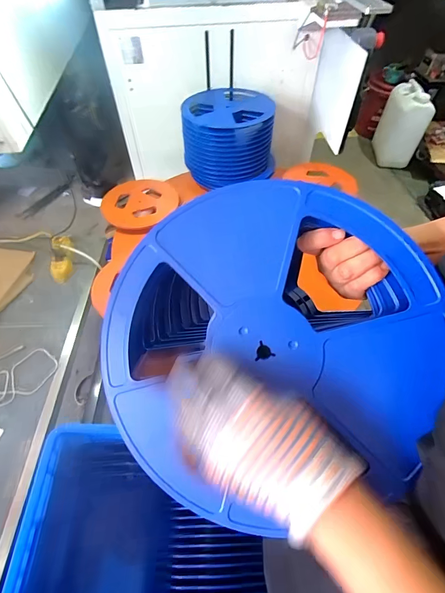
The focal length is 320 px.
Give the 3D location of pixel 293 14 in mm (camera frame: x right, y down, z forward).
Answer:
(240, -951, 1065)

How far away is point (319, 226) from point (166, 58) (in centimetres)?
117.6

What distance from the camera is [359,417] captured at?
0.287m

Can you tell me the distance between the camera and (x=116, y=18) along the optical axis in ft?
3.366

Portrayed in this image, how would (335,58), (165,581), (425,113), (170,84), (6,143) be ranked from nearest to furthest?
(165,581), (6,143), (335,58), (170,84), (425,113)

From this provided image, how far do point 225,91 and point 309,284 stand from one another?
907 millimetres

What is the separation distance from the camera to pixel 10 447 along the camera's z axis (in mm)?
736

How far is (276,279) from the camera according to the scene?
304 millimetres

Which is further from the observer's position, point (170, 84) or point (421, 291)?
point (170, 84)

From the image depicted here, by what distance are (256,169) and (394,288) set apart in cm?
99.6

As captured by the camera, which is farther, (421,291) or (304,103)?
(304,103)

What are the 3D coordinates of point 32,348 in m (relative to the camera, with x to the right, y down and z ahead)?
(-0.531, 0.144, 0.884)

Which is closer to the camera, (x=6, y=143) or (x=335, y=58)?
(x=6, y=143)

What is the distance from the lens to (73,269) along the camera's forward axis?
3.408 ft

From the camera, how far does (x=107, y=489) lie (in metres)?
0.904

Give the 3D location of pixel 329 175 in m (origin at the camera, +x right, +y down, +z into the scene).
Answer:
(0.420, -0.479, 1.244)

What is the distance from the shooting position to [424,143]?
2.045 m

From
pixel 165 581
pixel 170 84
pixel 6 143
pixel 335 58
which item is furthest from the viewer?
pixel 170 84

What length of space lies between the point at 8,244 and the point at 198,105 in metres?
0.840

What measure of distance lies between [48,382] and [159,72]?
3.721 ft

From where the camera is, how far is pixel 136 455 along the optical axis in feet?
1.016

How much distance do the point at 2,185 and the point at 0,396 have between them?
1576 millimetres

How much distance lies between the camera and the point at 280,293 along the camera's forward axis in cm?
29.9
